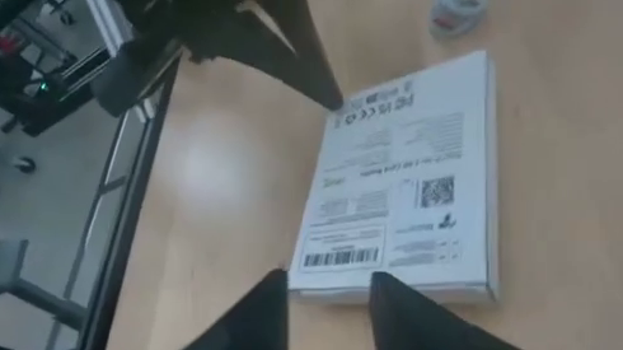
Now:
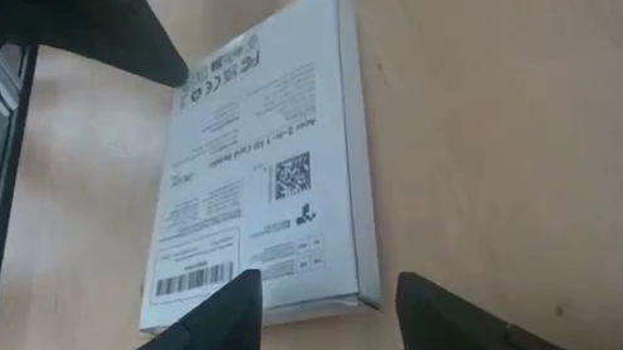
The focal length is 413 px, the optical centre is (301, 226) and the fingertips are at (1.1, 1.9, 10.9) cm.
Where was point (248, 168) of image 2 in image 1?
[397, 181]
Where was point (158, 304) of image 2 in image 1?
[304, 272]
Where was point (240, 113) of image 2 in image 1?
[392, 139]
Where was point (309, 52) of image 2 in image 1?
[459, 103]
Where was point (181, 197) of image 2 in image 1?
[332, 195]
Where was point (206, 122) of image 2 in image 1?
[359, 142]
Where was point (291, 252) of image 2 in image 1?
[432, 247]
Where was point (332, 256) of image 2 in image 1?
[467, 254]
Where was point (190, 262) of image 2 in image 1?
[337, 245]
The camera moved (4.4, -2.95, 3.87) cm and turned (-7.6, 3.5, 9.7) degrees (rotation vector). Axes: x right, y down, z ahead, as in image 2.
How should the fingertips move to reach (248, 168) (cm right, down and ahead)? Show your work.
Match in image 1: (397, 181)
Lens distortion: small
Corrected for the turn = (397, 181) rotated by (7.6, -3.5, -9.7) degrees = (359, 112)
Shift in x = 359 - 248 = 111 px
Pixels from centre = 359 - 301 = 58 px
Depth = (focal length * move right - pixels from centre * move ahead) / shift = (413 * 4.4 - 58 * 3.87) / 111 = (1817.2 - 224.46) / 111 = 1592.74 / 111 = 14.3 cm
Right of the camera = (x - centre x) * depth / focal length = (248 - 301) * 14.3 / 413 = -1.8 cm
Down from the camera = (y - centre y) * depth / focal length = (168 - 226) * 14.3 / 413 = -2.0 cm
From the fingertips = (right, down, depth) - fingertips = (-1.8, -2.0, 14.3) - (1.1, 1.9, 10.9) = (-2.9, -3.9, 3.4) cm
Between the fingers? no
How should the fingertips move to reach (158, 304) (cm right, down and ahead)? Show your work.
Match in image 1: (304, 272)
Lens distortion: small
Corrected for the turn = (304, 272) rotated by (7.6, -3.5, -9.7) degrees = (282, 218)
Shift in x = 282 - 158 = 124 px
Pixels from centre = 282 - 301 = -19 px
Depth = (focal length * move right - pixels from centre * move ahead) / shift = (413 * 4.4 - (-19) * 3.87) / 124 = (1817.2 - (-73.53)) / 124 = 1890.73 / 124 = 15.2 cm
Right of the camera = (x - centre x) * depth / focal length = (158 - 301) * 15.2 / 413 = -5.3 cm
Down from the camera = (y - centre y) * depth / focal length = (304 - 226) * 15.2 / 413 = 2.9 cm
From the fingertips = (right, down, depth) - fingertips = (-5.3, 2.9, 15.2) - (1.1, 1.9, 10.9) = (-6.4, 1.0, 4.3) cm
Between the fingers? no
